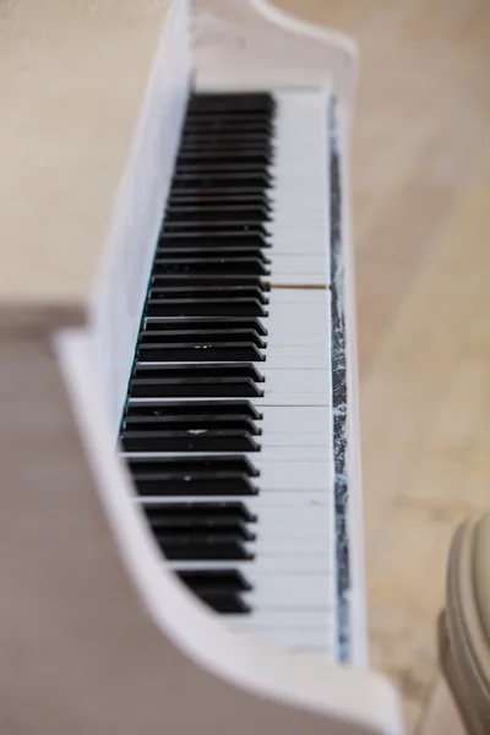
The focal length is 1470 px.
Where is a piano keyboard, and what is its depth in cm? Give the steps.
Location: (248, 375)
Edges: (238, 96), (257, 635)
Size in the image = √((257 − 238)² + (635 − 96)²) = 539 px
Actual size ≈ 42.1 cm
Depth = focal length × actual size / size in the image = 1470 × 42.1 / 539 = 114.8 cm
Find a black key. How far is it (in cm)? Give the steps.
Location: (189, 441)
Edges: (121, 440), (259, 444)
Size in the image = √((259 − 121)² + (444 − 440)²) = 138 px
Actual size ≈ 10.2 cm
Depth = focal length × actual size / size in the image = 1470 × 10.2 / 138 = 108.7 cm
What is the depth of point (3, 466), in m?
0.853
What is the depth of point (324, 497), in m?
1.061
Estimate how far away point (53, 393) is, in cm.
83.4
